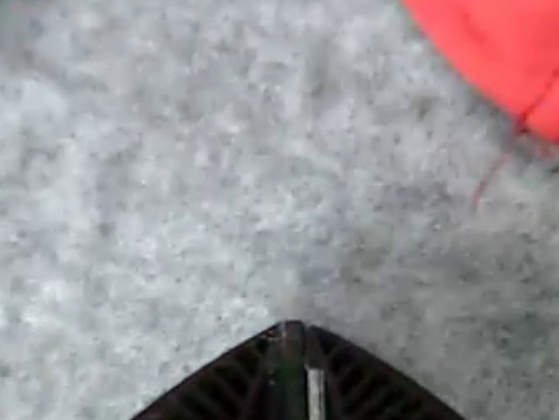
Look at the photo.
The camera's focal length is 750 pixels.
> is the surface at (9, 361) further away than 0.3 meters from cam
No
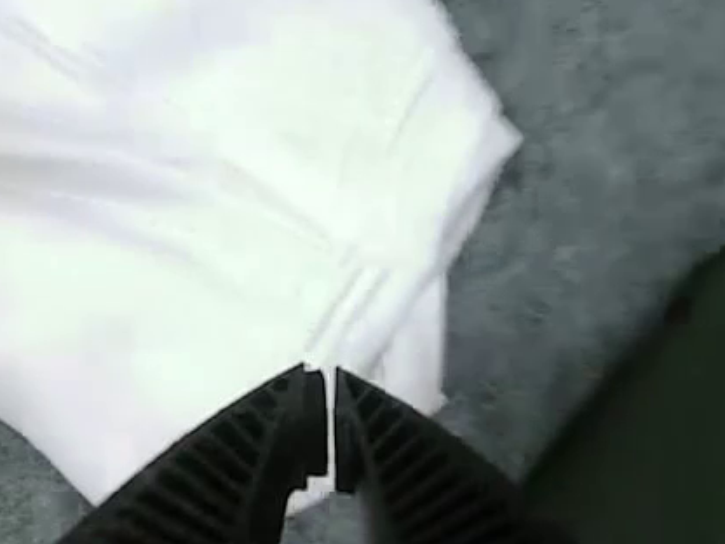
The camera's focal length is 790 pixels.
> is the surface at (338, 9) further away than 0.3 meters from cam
No
